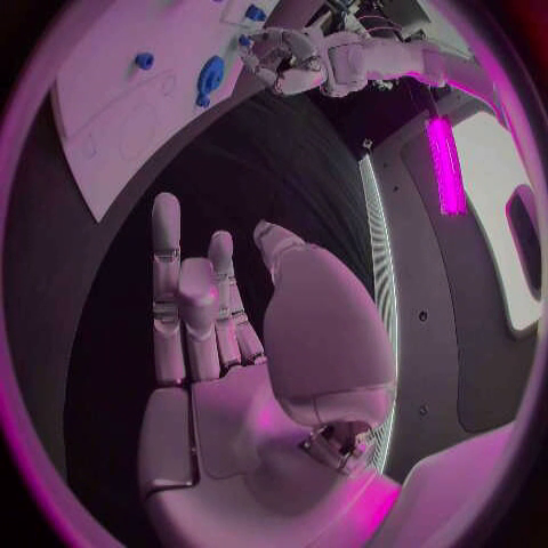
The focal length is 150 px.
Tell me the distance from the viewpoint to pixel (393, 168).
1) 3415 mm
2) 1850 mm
2) 1850 mm
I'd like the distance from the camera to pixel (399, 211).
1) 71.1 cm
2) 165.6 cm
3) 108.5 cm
2) 165.6 cm
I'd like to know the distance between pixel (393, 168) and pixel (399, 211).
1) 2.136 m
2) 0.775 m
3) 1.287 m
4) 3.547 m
2) 0.775 m
